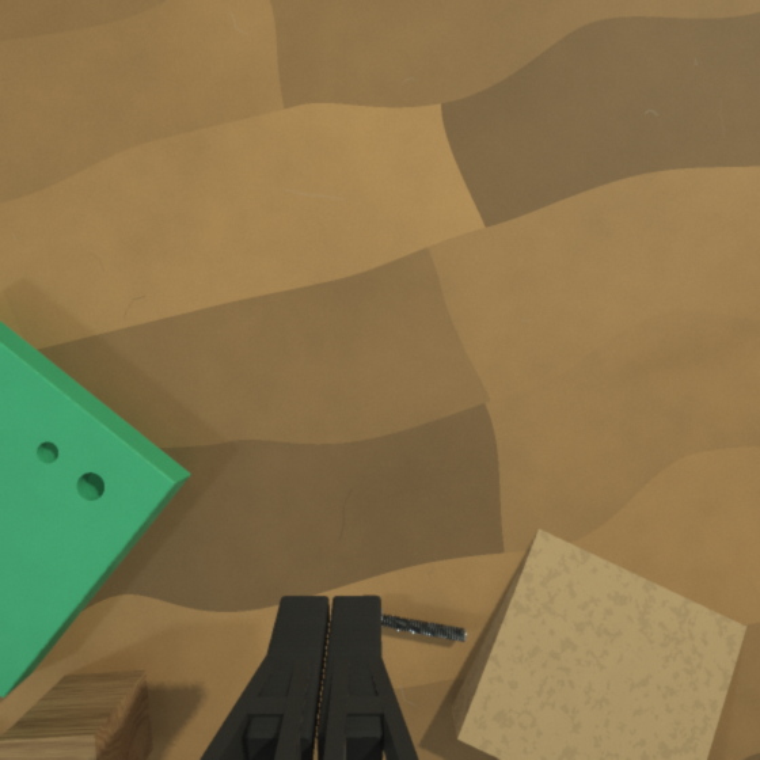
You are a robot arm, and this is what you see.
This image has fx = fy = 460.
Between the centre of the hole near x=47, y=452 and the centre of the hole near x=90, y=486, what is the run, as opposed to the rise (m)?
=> 0.019
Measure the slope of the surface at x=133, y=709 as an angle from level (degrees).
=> 90
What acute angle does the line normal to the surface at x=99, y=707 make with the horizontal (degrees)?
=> 0
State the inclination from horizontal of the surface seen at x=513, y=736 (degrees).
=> 11
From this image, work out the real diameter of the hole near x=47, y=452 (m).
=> 0.008
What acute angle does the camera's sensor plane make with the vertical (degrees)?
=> 88
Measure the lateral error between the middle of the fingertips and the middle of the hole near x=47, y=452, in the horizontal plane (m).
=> 0.107
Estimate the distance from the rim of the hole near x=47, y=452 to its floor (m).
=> 0.004
